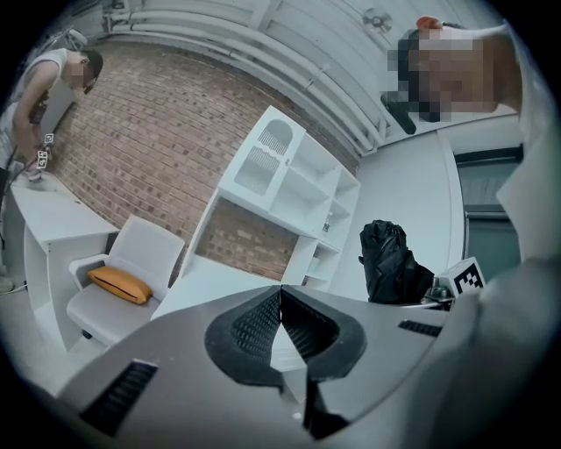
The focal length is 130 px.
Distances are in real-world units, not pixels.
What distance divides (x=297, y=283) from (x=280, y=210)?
0.559 m

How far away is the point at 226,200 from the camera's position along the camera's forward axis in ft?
3.018

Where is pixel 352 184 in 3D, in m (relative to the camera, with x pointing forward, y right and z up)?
(1.143, 0.674, 0.368)

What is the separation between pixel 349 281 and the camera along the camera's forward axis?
1.157 metres

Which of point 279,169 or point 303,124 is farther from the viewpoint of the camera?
point 303,124

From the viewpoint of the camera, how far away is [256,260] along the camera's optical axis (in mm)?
1032

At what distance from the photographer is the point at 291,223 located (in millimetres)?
807

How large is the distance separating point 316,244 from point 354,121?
148.5cm

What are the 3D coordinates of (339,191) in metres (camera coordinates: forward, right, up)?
(1.279, 0.597, 0.327)

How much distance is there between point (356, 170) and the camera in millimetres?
1609

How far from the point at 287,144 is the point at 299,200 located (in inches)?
18.39

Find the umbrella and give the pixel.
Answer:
[394, 264]

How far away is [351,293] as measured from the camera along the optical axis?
42.67 inches

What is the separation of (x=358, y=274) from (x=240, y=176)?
50.21 inches

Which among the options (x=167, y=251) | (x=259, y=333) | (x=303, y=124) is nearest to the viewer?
(x=259, y=333)

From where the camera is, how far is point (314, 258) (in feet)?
3.332

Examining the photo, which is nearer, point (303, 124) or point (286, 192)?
point (286, 192)

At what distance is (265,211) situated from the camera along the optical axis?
74.4 cm
